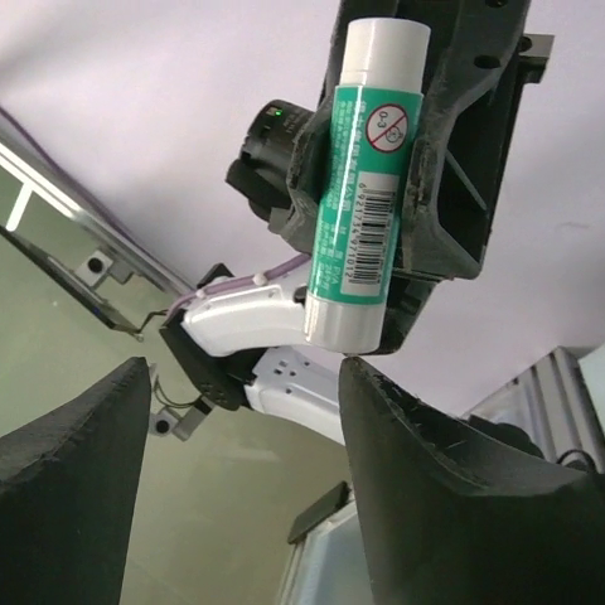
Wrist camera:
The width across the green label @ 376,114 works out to 16 millimeters.
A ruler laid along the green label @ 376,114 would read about 46 millimeters.
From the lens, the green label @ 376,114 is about 114 millimeters away.
